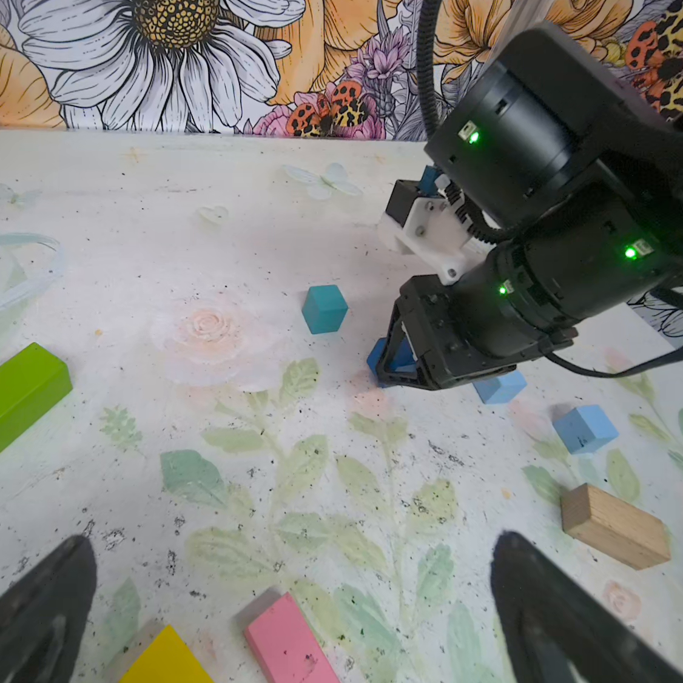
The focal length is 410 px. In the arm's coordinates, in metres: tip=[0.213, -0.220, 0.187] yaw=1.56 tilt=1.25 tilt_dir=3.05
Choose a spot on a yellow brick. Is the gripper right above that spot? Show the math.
Yellow brick: at (169, 672)
Where the gripper would land: (213, 673)
Gap right in the picture ≈ -0.023 m
Gap up in the picture ≈ -0.001 m
Picture right, in the arm's axes = (cos(yaw), sin(yaw)) = (cos(1.56), sin(1.56)) = (0.011, 1.000)
Picture up, in the arm's axes = (-sin(yaw), cos(yaw)) = (-1.000, 0.011)
Move = gap right · picture right + gap up · picture up = -0.023 · (0.011, 1.000) + (-0.001) · (-1.000, 0.011) = (0.001, -0.023) m
Goal = tip + move = (0.213, -0.220) + (0.001, -0.023) = (0.214, -0.243) m
Distance to move = √(0.001² + (-0.023)²) = 0.023 m
Lined up (within 0.02 m)? 0.023 ≥ 0.02, so no
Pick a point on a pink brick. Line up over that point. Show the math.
Pink brick: at (296, 657)
Where the gripper would land: (213, 673)
Gap right in the picture ≈ 0.041 m
Gap up in the picture ≈ 0.005 m
Picture right, in the arm's axes = (cos(yaw), sin(yaw)) = (cos(1.56), sin(1.56)) = (0.011, 1.000)
Picture up, in the arm's axes = (-sin(yaw), cos(yaw)) = (-1.000, 0.011)
Move = gap right · picture right + gap up · picture up = 0.041 · (0.011, 1.000) + 0.005 · (-1.000, 0.011) = (-0.005, 0.041) m
Goal = tip + move = (0.213, -0.220) + (-0.005, 0.041) = (0.208, -0.179) m
Distance to move = √((-0.005)² + 0.041²) = 0.041 m
Lined up before moving (within 0.02 m)? 0.041 ≥ 0.02, so no
